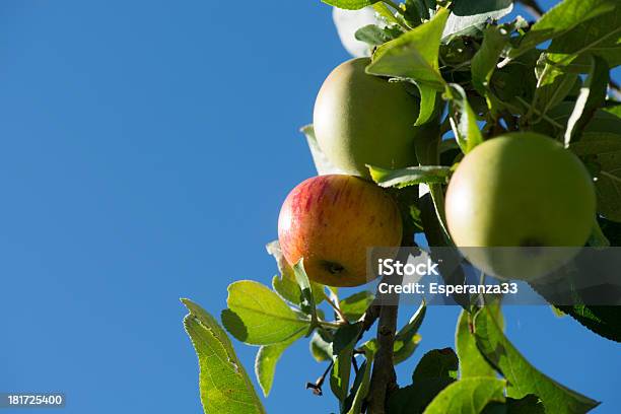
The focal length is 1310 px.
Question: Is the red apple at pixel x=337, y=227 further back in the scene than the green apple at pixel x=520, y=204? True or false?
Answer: True

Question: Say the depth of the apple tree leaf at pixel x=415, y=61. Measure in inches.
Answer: 24.6 inches

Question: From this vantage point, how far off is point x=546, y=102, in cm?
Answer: 66.2 centimeters

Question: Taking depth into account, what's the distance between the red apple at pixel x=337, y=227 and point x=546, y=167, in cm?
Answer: 26.3 centimeters

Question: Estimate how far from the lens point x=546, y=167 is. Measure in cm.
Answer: 55.0 centimeters

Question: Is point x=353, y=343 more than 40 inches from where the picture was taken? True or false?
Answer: False

